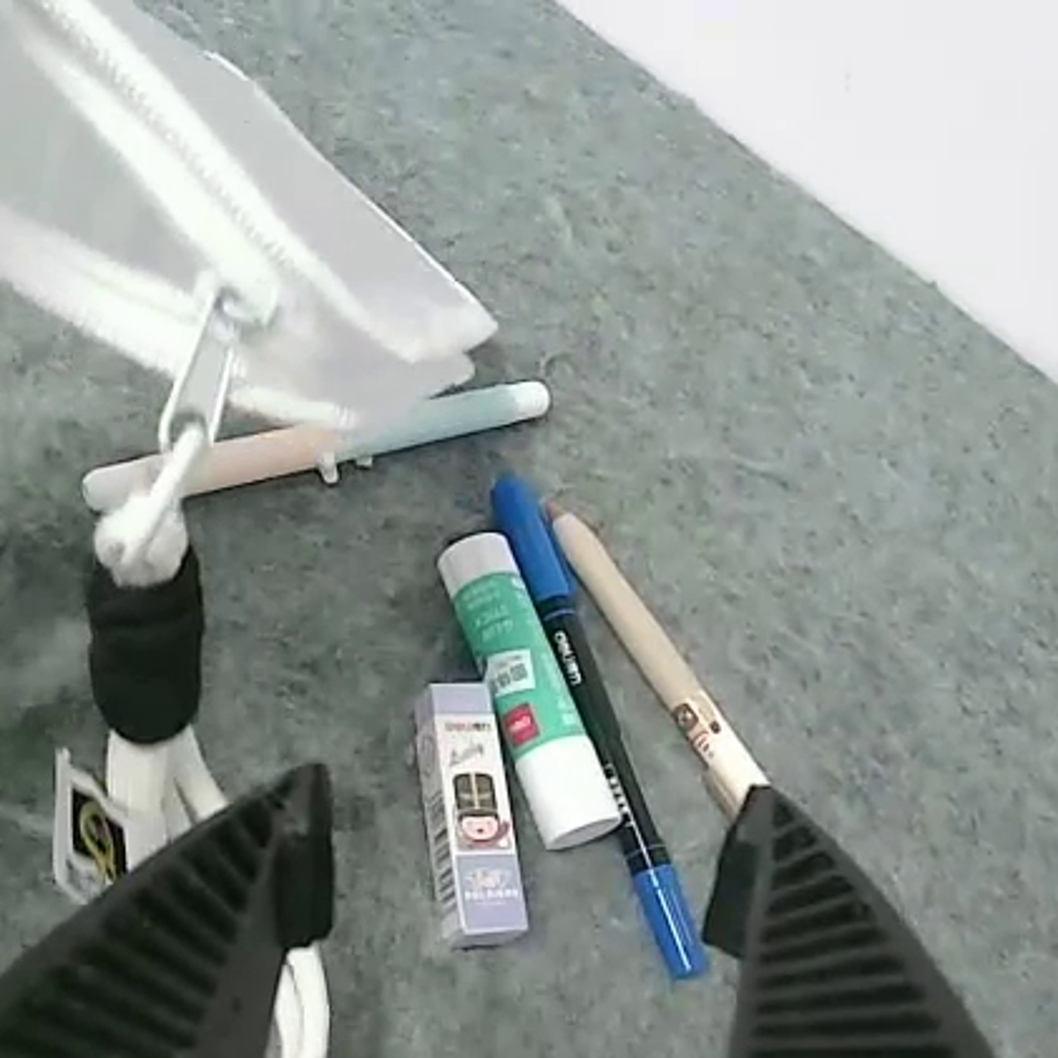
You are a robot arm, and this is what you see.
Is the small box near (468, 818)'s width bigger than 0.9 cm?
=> yes
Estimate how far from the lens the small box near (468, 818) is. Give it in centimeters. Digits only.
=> 25.7
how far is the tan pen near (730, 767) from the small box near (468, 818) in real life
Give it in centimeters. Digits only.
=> 7.6
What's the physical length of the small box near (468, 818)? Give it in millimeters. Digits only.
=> 61
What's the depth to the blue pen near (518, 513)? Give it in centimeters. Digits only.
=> 31.6
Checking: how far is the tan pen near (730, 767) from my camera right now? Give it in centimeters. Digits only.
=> 29.0
